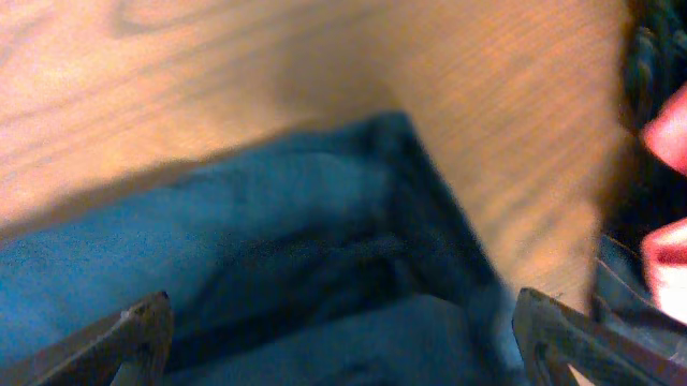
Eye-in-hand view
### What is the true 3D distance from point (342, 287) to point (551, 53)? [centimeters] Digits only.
19.6

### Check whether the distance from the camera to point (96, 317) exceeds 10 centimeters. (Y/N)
Y

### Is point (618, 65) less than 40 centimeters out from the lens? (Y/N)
Y

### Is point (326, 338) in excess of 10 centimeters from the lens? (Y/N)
Y

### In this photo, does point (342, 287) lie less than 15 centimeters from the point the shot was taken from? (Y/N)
N

